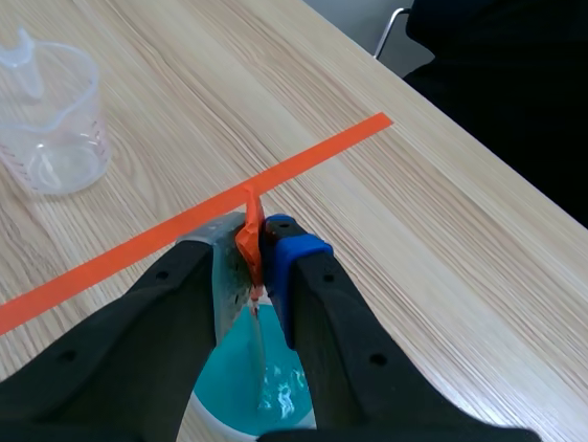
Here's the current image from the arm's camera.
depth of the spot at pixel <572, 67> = 463 mm
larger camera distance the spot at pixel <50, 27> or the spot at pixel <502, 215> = the spot at pixel <50, 27>
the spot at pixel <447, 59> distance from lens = 563 mm
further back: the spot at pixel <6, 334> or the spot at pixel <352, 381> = the spot at pixel <6, 334>
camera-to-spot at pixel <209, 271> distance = 100 mm
